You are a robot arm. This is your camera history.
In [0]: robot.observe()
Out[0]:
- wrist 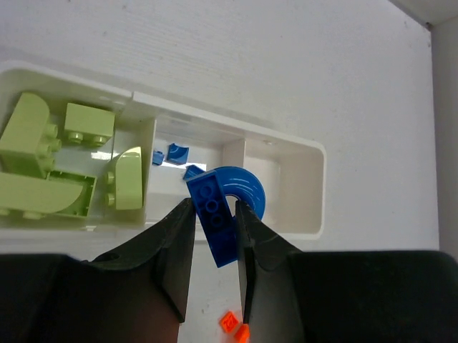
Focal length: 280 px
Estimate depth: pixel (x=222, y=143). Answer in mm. 283
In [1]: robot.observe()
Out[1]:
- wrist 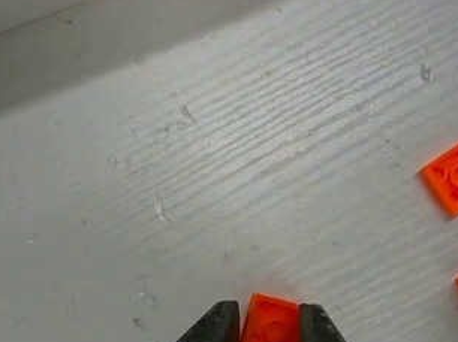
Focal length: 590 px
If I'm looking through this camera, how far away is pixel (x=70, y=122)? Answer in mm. 163
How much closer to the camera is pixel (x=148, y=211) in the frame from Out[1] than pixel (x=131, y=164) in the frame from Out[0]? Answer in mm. 52
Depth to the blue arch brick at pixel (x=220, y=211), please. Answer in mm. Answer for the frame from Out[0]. 146
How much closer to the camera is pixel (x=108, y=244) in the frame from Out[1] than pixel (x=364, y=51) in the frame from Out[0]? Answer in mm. 300
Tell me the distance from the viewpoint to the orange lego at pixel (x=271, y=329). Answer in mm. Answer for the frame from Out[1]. 148
